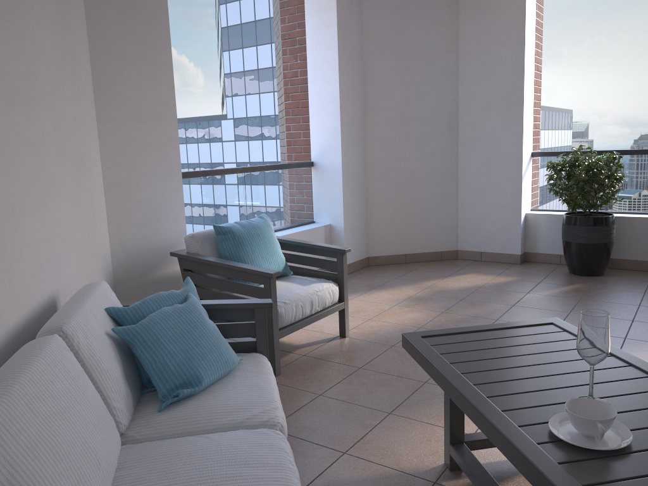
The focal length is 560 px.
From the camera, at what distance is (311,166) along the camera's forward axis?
17.8 ft

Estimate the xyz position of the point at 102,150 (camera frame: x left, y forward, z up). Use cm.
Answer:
(126, 320, 53)

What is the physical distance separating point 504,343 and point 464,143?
391cm

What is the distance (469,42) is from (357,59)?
116 centimetres

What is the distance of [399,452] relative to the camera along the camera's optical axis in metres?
2.30

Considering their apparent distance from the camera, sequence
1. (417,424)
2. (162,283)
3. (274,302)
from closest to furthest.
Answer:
(417,424) < (274,302) < (162,283)

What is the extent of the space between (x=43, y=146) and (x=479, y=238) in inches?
179

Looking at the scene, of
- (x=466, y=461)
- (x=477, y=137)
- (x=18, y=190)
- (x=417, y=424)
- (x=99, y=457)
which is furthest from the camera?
(x=477, y=137)

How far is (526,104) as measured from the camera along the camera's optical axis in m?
5.44

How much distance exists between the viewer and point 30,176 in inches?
78.0

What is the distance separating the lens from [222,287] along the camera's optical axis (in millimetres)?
3234

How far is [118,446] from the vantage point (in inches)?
63.4

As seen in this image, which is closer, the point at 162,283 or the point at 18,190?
the point at 18,190

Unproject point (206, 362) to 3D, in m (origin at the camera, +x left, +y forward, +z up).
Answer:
(0.42, 2.01, -0.43)

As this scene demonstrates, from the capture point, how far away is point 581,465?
1.36 meters

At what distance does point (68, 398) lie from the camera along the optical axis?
1406mm

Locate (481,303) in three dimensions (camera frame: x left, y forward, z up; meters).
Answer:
(-1.22, 4.35, -0.47)

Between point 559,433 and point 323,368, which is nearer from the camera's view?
point 559,433

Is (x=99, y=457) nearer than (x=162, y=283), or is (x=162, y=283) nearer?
(x=99, y=457)

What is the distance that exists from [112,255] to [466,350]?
7.08ft

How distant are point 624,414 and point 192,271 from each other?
2494mm

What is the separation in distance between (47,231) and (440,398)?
76.0 inches

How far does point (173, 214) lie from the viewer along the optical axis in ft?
12.0
